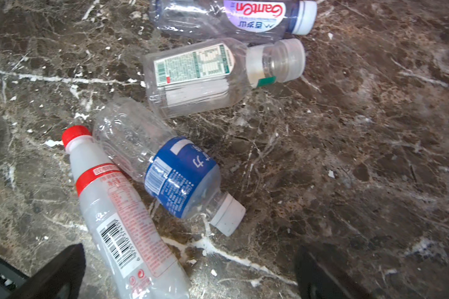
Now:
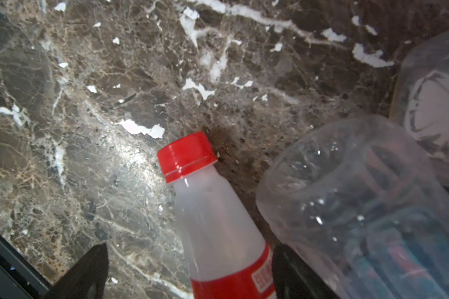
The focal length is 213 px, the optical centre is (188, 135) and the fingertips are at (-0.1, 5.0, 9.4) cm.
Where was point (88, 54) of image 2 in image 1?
[27, 115]
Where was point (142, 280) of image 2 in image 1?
[63, 229]
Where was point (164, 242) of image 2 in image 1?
[73, 200]
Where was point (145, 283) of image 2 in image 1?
[64, 231]
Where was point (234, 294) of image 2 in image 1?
[85, 178]
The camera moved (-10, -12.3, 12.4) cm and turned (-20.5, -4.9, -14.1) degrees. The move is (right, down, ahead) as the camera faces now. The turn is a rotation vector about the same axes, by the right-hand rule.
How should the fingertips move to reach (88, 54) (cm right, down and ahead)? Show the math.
In image 1: (27, 115)
Lens distortion: small
With the camera's turn undone = (27, 115) rotated by (20.5, 4.9, 14.1) degrees = (54, -5)
Parallax in y = -5 − 54 = -59 px
Pixels from centre = -5 − 135 = -140 px
Depth = (focal length × move down − pixels from centre × move ahead) ÷ parallax = (213 × (-12.3) − (-140) × 12.4) ÷ (-59) = (-2619.9 − (-1736)) ÷ (-59) = -883.9 ÷ (-59) = 15.0 cm
Right of the camera ≈ -7.0 cm
Down from the camera ≈ -5.3 cm
Offset = (right, down, depth) − fingertips = (-7.0, -5.3, 15.0) − (-0.1, 5.0, 9.4) = (-6.9, -10.3, 5.6) cm
Is that point where the fingertips would close? no
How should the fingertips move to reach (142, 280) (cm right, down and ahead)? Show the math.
In image 1: (63, 229)
Lens distortion: small
With the camera's turn undone = (63, 229) rotated by (20.5, 4.9, 14.1) degrees = (85, 119)
Parallax in y = 119 − 280 = -161 px
Pixels from centre = 119 − 135 = -16 px
Depth = (focal length × move down − pixels from centre × move ahead) ÷ parallax = (213 × (-12.3) − (-16) × 12.4) ÷ (-161) = (-2619.9 − (-198.4)) ÷ (-161) = -2421.5 ÷ (-161) = 15.0 cm
Right of the camera ≈ -3.3 cm
Down from the camera ≈ 9.6 cm
Offset = (right, down, depth) − fingertips = (-3.3, 9.6, 15.0) − (-0.1, 5.0, 9.4) = (-3.2, 4.6, 5.6) cm
Is that point where the fingertips would close? no
